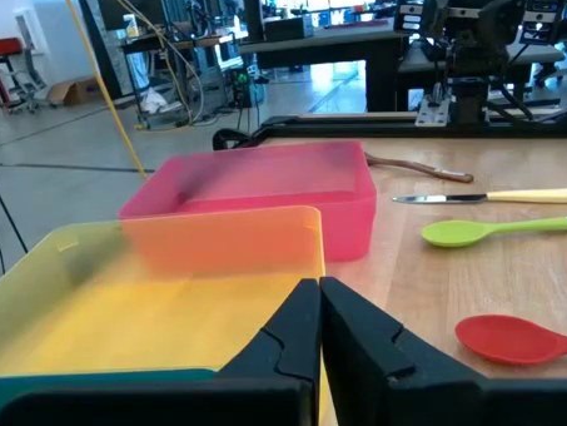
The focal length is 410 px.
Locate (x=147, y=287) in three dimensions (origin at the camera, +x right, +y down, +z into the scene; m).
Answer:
(-0.136, 0.074, 0.398)

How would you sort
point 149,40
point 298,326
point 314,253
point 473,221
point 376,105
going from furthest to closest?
point 149,40 > point 376,105 > point 473,221 > point 314,253 > point 298,326

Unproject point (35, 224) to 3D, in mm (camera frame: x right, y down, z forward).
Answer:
(-1632, 79, 2617)

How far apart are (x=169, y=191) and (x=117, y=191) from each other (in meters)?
2.723

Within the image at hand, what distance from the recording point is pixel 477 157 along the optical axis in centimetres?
60.4

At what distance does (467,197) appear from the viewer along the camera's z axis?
0.487 metres

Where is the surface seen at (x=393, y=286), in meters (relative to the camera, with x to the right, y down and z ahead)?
(0.097, 0.065, 0.359)

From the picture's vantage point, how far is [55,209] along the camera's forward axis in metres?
2.820

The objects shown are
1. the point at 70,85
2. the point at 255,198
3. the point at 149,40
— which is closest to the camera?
the point at 255,198

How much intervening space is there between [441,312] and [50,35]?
6.792 m

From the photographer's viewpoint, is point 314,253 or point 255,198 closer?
point 314,253

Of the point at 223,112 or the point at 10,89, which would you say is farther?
the point at 10,89

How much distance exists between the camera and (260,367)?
2.39 inches

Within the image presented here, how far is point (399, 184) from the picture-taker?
54.9cm

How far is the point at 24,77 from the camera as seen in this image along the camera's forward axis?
5834 millimetres

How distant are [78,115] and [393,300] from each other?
6.028m

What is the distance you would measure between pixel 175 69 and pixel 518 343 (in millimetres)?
4999

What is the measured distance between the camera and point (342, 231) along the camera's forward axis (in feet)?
1.254

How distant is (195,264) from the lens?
0.400 metres

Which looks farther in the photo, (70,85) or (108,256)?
(70,85)

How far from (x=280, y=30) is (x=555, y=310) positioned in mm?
1005

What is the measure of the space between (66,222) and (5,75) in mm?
4648

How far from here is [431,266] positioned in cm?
37.9
